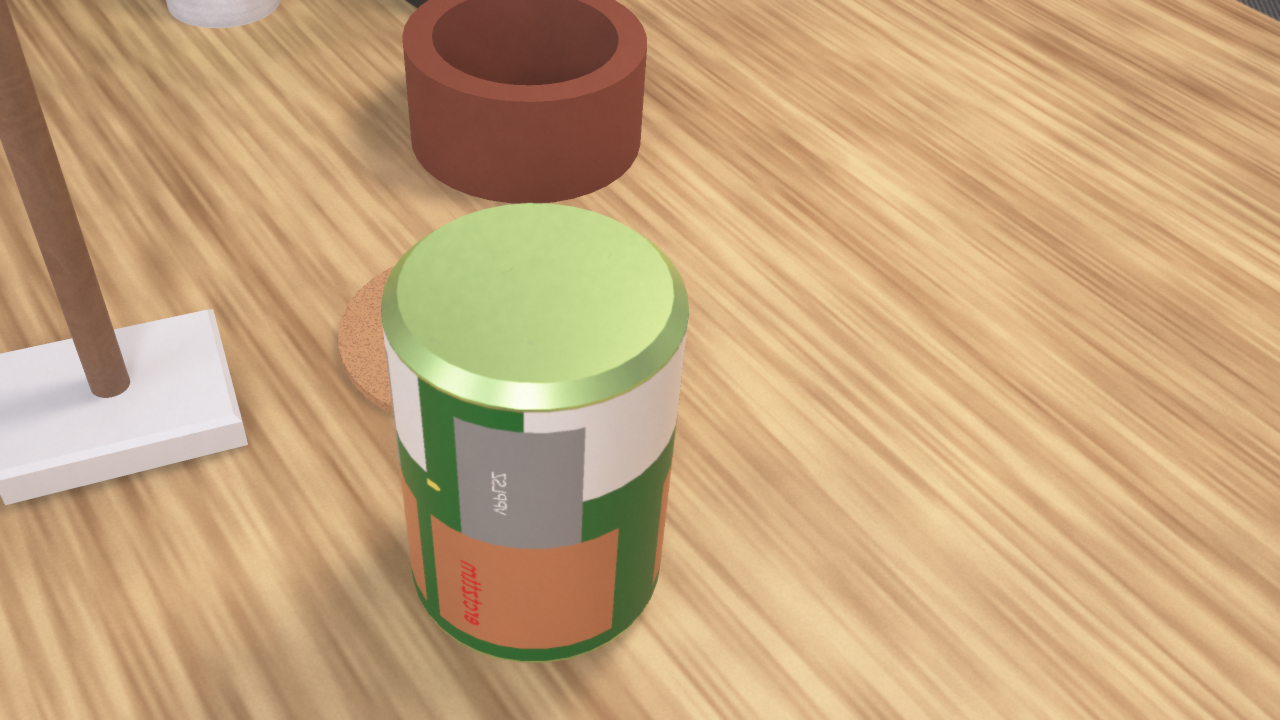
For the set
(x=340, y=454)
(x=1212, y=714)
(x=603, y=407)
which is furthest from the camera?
(x=340, y=454)

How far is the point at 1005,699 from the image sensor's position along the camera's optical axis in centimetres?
34.5

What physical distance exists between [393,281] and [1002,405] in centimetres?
23.4

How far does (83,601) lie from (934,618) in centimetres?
24.7

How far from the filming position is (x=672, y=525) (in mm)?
383

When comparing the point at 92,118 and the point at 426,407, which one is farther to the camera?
the point at 92,118

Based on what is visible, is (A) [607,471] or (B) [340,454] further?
(B) [340,454]

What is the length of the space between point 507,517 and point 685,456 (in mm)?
118

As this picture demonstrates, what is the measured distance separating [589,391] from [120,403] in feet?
0.626

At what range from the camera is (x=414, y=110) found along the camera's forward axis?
1.631ft

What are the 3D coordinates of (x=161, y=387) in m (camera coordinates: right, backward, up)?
(-0.153, -0.392, -0.009)

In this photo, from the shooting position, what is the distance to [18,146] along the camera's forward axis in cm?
32.2

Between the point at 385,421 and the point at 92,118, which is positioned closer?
the point at 385,421

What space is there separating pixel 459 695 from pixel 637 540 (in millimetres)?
68

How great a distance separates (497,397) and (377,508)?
128 millimetres

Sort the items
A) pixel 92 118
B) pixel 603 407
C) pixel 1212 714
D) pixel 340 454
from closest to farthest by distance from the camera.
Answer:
pixel 603 407, pixel 1212 714, pixel 340 454, pixel 92 118

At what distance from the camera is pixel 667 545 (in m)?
0.377

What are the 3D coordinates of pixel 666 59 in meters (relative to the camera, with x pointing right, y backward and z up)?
(0.013, -0.586, 0.144)

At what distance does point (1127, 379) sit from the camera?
443 mm

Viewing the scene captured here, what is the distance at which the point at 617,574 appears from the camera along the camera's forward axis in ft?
1.065

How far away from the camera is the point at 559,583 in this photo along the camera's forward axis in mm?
315

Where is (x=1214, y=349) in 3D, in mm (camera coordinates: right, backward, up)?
(215, -457, 4)

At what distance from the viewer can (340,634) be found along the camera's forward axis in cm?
34.7
